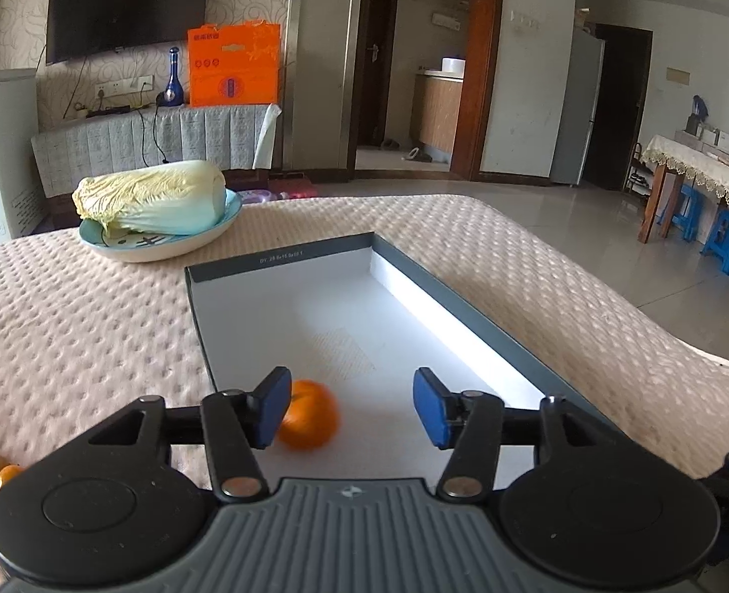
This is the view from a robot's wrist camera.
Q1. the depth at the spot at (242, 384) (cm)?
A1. Approximately 22.7 centimetres

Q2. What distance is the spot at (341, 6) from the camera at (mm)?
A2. Approximately 1616 millimetres

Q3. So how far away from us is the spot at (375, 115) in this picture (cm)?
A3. Approximately 321.6 centimetres

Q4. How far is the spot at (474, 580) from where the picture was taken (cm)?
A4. Approximately 3.8 centimetres

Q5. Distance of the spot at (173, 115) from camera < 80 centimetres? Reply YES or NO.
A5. NO

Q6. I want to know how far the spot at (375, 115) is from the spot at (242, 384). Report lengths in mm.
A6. Approximately 3465 millimetres

